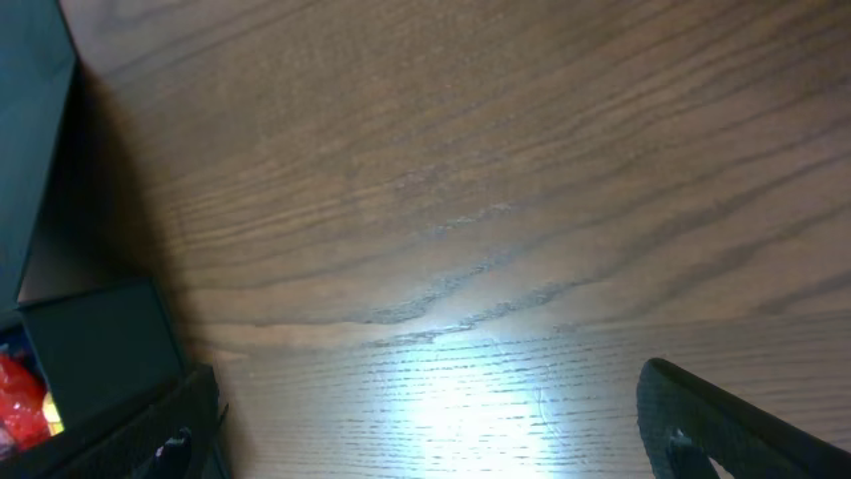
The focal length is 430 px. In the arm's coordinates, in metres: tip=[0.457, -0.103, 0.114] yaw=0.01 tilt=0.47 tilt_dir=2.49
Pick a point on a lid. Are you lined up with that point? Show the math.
Lid: at (36, 52)
Where the gripper would land: (517, 275)
Offset right in the image ≈ -0.365 m
Offset up in the image ≈ 0.139 m
Image right, in the arm's axes = (cos(yaw), sin(yaw)) = (cos(0.01), sin(0.01)) = (1.000, 0.010)
Image up, in the arm's axes = (-sin(yaw), cos(yaw)) = (-0.010, 1.000)
Move = offset right × image right + offset up × image up = -0.365 × (1.000, 0.010) + 0.139 × (-0.010, 1.000) = (-0.366, 0.135) m
Goal = tip + move = (0.457, -0.103) + (-0.366, 0.135) = (0.091, 0.032) m
Length of the move = √((-0.366)² + 0.135²) = 0.390 m
Lined up (within 0.02 m)? 0.390 ≥ 0.02, so no
